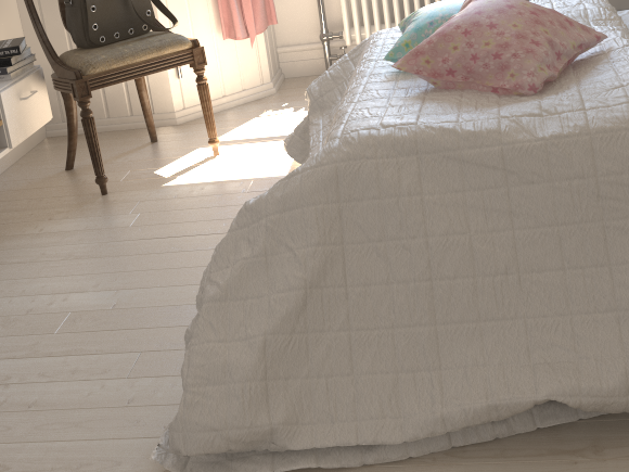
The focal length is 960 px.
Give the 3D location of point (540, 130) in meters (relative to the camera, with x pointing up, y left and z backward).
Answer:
(0.20, -0.43, -1.82)

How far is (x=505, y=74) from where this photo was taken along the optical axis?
2037 millimetres

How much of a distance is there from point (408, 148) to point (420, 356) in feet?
1.29

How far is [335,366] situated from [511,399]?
0.32m

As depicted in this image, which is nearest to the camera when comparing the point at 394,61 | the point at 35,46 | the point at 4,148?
the point at 394,61

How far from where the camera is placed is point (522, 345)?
5.89 feet

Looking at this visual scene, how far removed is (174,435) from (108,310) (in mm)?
777

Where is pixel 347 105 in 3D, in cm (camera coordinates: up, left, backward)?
(30, -8, -216)

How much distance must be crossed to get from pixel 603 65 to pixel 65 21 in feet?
7.19

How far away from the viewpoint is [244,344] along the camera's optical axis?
71.8 inches

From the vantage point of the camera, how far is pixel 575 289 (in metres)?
1.79

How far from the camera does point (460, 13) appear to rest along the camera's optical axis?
2.19 meters

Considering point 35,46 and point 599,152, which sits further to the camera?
point 35,46

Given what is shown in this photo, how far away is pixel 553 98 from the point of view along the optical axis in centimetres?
192

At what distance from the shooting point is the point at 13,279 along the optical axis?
2.77m

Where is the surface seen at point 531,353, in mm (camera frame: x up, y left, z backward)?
(-207, -392, -1788)

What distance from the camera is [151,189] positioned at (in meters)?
3.34

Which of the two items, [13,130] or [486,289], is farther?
[13,130]

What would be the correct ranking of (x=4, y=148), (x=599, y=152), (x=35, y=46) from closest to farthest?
(x=599, y=152) → (x=4, y=148) → (x=35, y=46)

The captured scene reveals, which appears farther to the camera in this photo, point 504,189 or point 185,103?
point 185,103

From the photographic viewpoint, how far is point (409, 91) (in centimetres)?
218

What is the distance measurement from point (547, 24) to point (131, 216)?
1.56 meters

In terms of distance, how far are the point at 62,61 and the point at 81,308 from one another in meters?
1.17
